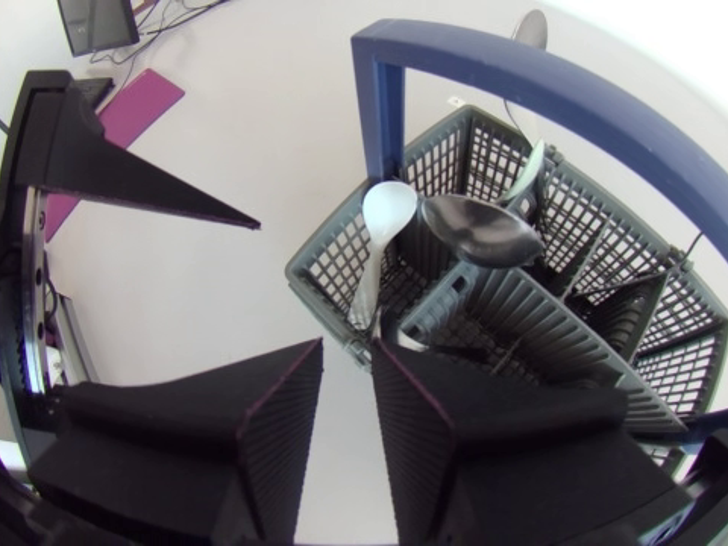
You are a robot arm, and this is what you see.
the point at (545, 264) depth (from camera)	22 cm
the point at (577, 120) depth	6 cm
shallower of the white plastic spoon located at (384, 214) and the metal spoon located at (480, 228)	the metal spoon
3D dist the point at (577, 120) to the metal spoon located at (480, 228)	4 cm
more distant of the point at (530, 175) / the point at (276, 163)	the point at (276, 163)
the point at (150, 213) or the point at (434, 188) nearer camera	the point at (434, 188)
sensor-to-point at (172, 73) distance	50 cm
